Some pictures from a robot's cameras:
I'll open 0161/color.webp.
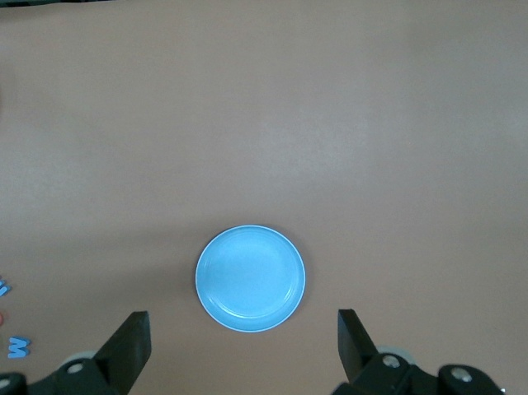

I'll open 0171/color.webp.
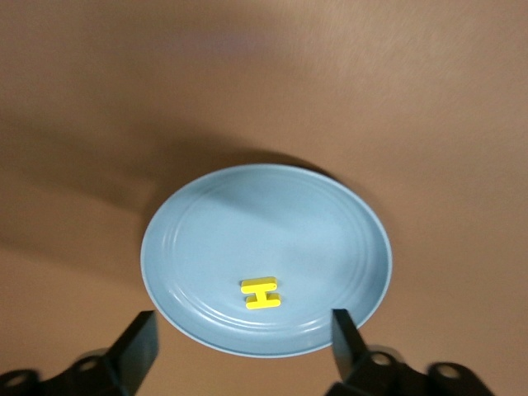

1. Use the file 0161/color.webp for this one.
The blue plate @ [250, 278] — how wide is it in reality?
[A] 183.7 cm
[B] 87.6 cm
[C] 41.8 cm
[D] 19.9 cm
[D] 19.9 cm
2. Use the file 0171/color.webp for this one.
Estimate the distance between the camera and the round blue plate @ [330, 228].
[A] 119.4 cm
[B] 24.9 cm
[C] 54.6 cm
[B] 24.9 cm
